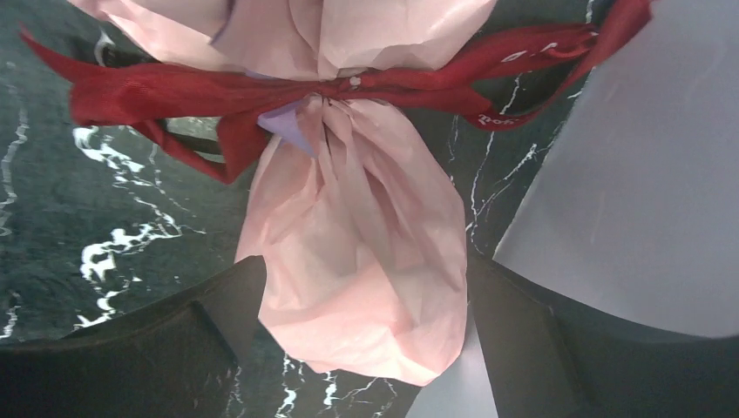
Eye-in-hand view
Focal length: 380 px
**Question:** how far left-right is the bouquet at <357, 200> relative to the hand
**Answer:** Right: 3 millimeters

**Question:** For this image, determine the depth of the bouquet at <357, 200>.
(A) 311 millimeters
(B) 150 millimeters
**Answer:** (B)

